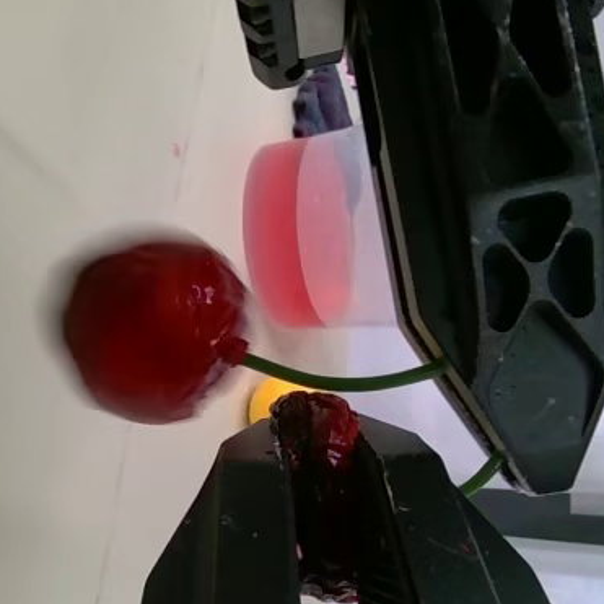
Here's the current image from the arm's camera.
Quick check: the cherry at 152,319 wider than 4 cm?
No.
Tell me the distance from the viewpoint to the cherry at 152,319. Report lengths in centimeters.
9 cm.
